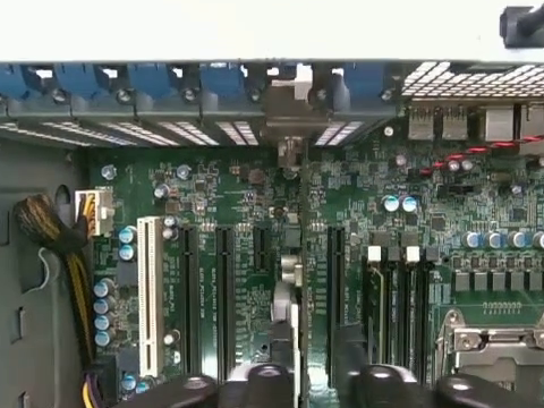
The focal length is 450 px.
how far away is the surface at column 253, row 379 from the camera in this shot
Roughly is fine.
Roughly 11 cm.
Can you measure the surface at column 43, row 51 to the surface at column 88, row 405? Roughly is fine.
Roughly 18 cm.
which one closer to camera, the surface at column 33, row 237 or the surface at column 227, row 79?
The surface at column 227, row 79.
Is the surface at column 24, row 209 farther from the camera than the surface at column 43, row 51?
Yep.
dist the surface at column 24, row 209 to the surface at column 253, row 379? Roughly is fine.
Roughly 13 cm.
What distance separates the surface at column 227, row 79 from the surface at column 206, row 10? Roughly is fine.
Roughly 3 cm.
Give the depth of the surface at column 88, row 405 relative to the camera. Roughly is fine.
Roughly 22 cm.
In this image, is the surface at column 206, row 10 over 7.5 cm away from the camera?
Yep.
